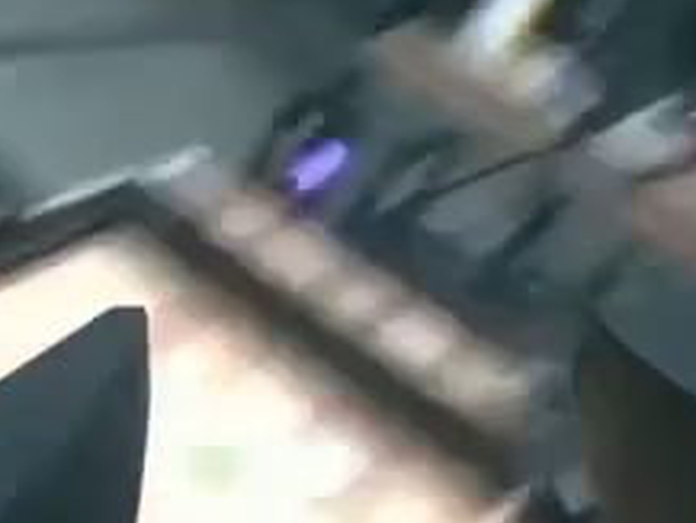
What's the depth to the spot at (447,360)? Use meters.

That's 0.805 meters.

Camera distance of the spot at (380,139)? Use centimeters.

Close to 201.0 centimeters.

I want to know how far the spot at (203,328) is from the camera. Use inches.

About 25.9 inches from the camera.

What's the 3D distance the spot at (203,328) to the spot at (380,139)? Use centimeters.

Roughly 138.8 centimeters in a straight line.

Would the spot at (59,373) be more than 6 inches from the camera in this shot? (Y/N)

N.

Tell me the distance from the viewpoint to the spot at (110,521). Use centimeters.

The spot at (110,521) sits about 8.9 centimeters away.

